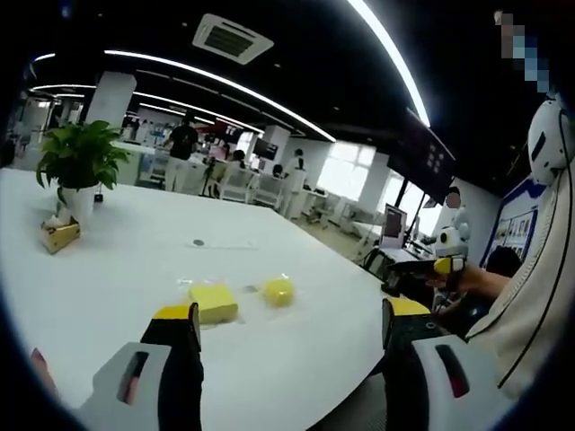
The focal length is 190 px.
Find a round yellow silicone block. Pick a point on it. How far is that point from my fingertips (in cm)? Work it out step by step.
Where the fingertips would meet: pixel (287, 289), depth ≈ 12.4 cm
Round yellow silicone block: pixel (278, 291), depth ≈ 44.9 cm
Ahead = object depth - fingertip depth = 44.9 - 12.4 = 32.5 cm
Right of the fingertips ≈ -2.8 cm
Down from the fingertips ≈ 13.9 cm
Straight-line distance = sqrt(ahead^2 + right^2 + down^2) = sqrt(32.5^2 + (-2.8)^2 + 13.9^2) = 35.5 cm
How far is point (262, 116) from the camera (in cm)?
596.3
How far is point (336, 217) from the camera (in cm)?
541.0
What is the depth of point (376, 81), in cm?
221.3
